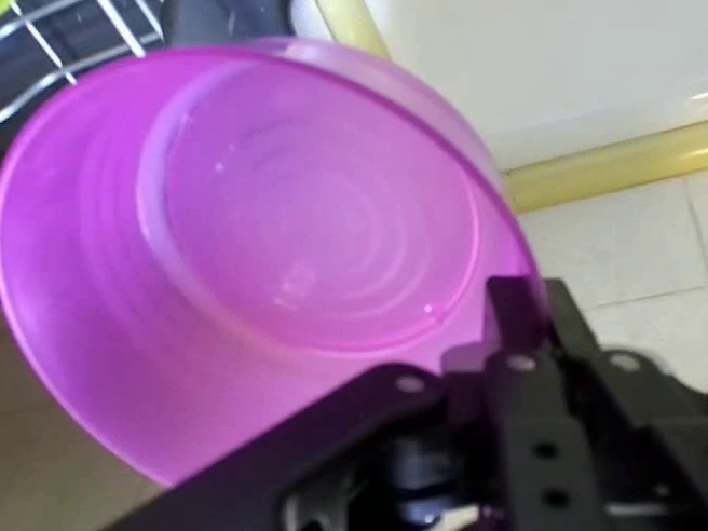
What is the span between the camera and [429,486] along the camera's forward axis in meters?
0.124

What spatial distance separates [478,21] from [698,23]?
120 millimetres

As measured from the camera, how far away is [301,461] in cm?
10.2

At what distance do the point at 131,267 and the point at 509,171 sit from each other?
0.341m

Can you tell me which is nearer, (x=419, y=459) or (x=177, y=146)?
(x=419, y=459)

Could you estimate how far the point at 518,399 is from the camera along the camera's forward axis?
11.4cm

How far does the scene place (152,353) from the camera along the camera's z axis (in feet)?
0.669

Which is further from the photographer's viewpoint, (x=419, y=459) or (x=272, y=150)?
(x=272, y=150)

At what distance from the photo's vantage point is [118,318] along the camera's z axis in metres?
0.199

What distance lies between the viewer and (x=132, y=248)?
199mm

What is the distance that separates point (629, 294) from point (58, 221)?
318 millimetres

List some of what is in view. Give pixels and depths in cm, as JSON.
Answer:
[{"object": "bowl", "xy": [318, 214], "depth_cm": 19.4}]

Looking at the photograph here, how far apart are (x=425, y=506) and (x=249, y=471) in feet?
0.118

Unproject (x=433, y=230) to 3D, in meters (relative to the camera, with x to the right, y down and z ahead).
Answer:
(0.019, -0.008, 0.188)

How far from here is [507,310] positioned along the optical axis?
5.91 inches

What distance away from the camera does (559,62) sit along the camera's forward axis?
0.454 metres

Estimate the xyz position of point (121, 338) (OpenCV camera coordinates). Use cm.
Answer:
(-5.8, 1.8, 19.9)

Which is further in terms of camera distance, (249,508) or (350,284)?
(350,284)
